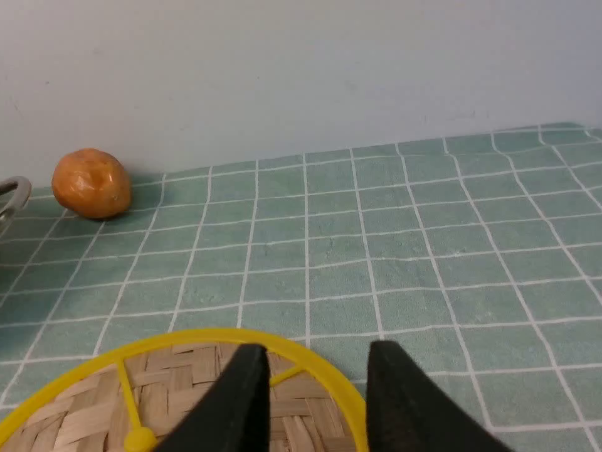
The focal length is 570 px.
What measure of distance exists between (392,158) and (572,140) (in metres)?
0.162

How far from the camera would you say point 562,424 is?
27.4cm

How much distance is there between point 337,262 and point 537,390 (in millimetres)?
158

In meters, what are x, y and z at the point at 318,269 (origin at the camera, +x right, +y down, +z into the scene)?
(0.012, 0.031, 0.400)

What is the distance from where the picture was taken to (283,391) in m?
0.281

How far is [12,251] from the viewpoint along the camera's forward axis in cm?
46.7

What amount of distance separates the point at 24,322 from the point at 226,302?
0.139 m

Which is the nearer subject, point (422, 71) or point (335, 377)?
point (335, 377)

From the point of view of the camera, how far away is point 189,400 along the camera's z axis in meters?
0.278

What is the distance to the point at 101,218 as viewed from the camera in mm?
490

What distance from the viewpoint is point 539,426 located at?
274 mm

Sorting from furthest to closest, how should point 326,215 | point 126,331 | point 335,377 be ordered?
point 326,215 > point 126,331 > point 335,377

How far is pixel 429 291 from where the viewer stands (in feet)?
1.204

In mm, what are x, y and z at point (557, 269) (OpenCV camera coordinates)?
(167, 29, 373)

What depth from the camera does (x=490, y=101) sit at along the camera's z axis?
526mm

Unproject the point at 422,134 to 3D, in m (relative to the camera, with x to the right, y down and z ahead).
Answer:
(0.116, -0.086, 0.542)

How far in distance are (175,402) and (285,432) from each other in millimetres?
59

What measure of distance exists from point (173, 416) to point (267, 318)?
0.104 metres

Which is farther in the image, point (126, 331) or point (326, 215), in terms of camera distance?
point (326, 215)

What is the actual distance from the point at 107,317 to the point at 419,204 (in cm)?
25.0

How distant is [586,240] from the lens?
1.304ft

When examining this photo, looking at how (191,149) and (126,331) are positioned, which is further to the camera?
(191,149)

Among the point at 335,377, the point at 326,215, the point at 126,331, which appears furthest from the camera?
the point at 326,215
